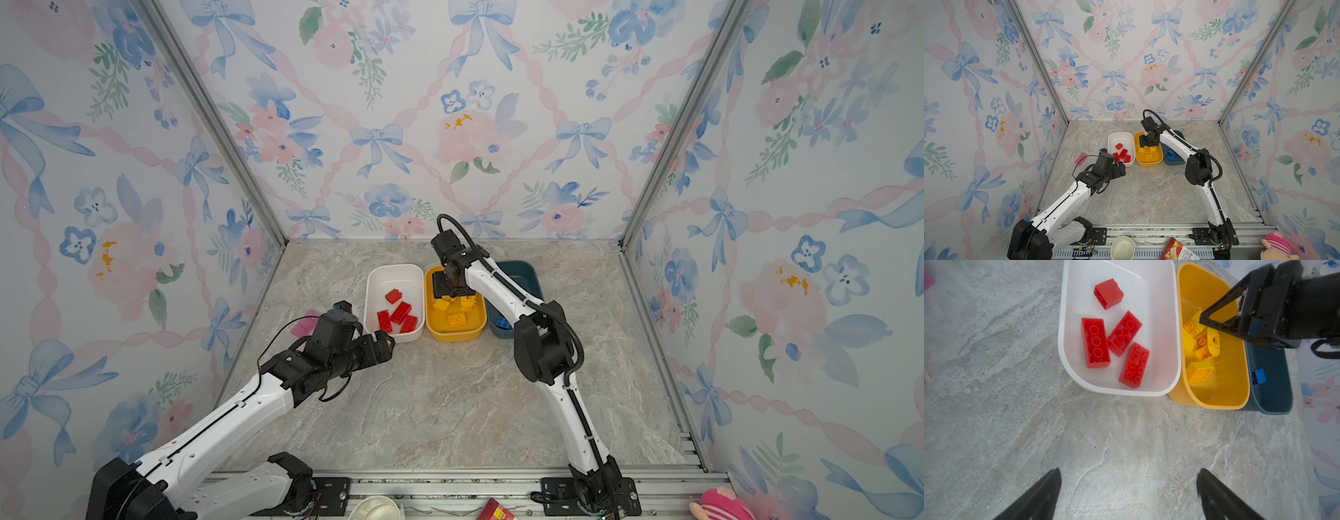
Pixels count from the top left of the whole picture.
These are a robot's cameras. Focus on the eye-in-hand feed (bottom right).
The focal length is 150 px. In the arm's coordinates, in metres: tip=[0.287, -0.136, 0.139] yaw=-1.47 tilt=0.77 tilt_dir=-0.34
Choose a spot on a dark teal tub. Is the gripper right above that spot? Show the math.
Dark teal tub: at (1275, 404)
Going straight down, the gripper lands at: (1093, 450)
Offset right in the picture ≈ 0.426 m
Offset up in the picture ≈ 0.078 m
Picture right, in the arm's axes = (cos(yaw), sin(yaw)) = (cos(-1.47), sin(-1.47)) = (0.101, -0.995)
Picture up, in the arm's axes = (-sin(yaw), cos(yaw)) = (0.995, 0.101)
Move = offset right * picture right + offset up * picture up = 0.426 * (0.101, -0.995) + 0.078 * (0.995, 0.101) = (0.121, -0.416) m
Target = tip + move = (0.287, -0.136) + (0.121, -0.416) = (0.408, -0.552) m
Length of the move = sqrt(0.121^2 + (-0.416)^2) = 0.433 m
Lined up (within 0.02 m)? 0.433 >= 0.02, so no
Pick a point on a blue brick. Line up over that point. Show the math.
Blue brick: at (1259, 376)
Going straight down, the gripper lands at: (1093, 450)
Offset right in the picture ≈ 0.385 m
Offset up in the picture ≈ 0.140 m
Picture right, in the arm's axes = (cos(yaw), sin(yaw)) = (cos(-1.47), sin(-1.47)) = (0.101, -0.995)
Picture up, in the arm's axes = (-sin(yaw), cos(yaw)) = (0.995, 0.101)
Move = offset right * picture right + offset up * picture up = 0.385 * (0.101, -0.995) + 0.140 * (0.995, 0.101) = (0.178, -0.369) m
Target = tip + move = (0.287, -0.136) + (0.178, -0.369) = (0.465, -0.505) m
Length of the move = sqrt(0.178^2 + (-0.369)^2) = 0.410 m
Lined up before the move (within 0.02 m)? 0.410 >= 0.02, so no
